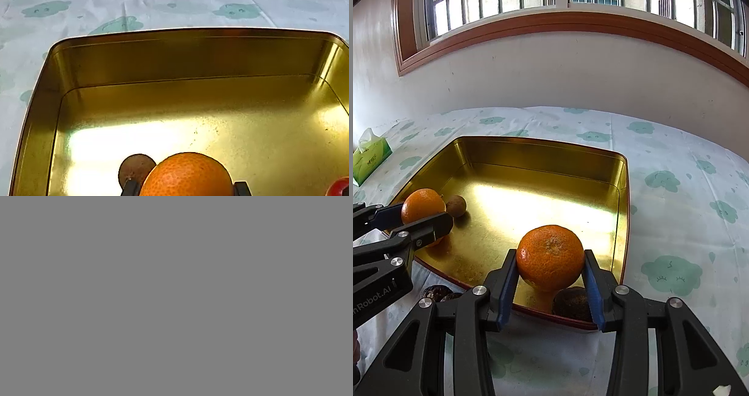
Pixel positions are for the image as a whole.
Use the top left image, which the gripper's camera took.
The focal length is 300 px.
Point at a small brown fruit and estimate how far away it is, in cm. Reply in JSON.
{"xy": [136, 165], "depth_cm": 16.3}
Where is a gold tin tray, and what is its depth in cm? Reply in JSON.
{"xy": [203, 54], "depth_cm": 23.5}
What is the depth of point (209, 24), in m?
0.326
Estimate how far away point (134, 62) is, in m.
0.228
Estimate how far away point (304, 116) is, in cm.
23.0
